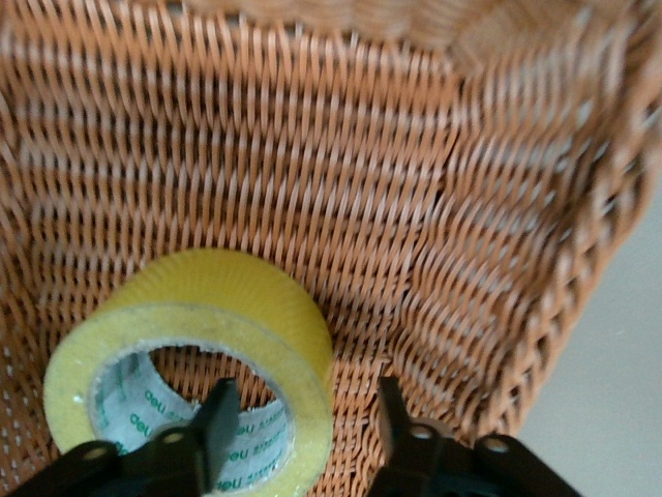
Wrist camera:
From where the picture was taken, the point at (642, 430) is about 22 centimeters away.
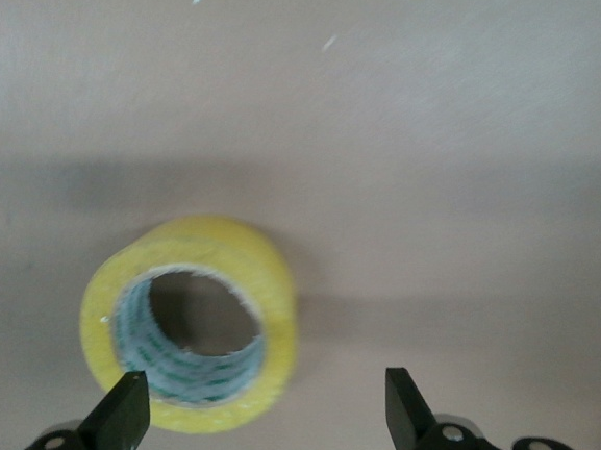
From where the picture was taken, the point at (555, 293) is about 24 centimeters away.
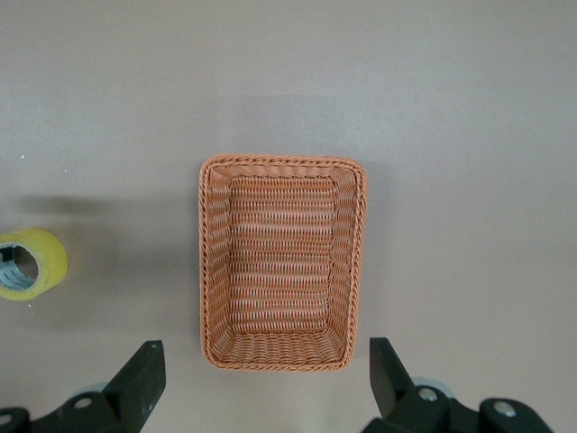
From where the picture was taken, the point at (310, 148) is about 56 centimeters away.
